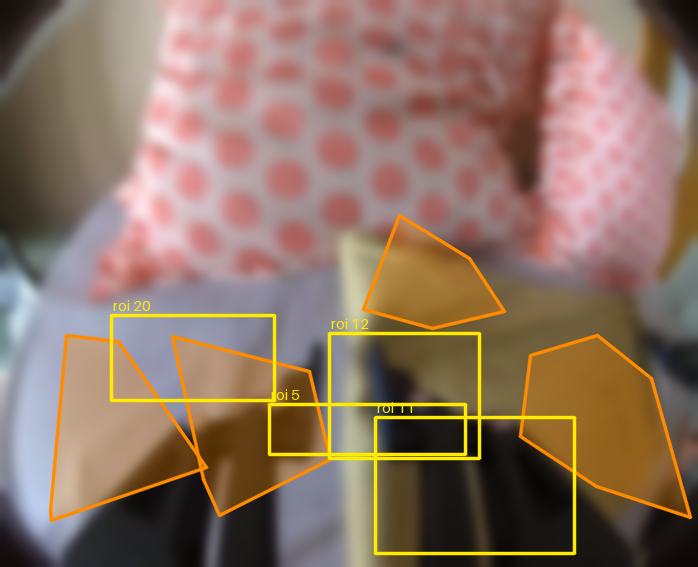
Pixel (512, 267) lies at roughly 0.243 m from the camera.
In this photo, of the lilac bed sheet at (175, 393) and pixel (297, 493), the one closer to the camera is pixel (297, 493).
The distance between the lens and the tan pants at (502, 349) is 0.155 m.
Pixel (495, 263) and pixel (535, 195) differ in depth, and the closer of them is pixel (495, 263).
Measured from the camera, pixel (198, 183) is 0.165 m away.
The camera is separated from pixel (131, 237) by 0.197 m.
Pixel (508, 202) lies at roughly 0.222 m from the camera.
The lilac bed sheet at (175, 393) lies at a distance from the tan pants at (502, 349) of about 0.218 m.
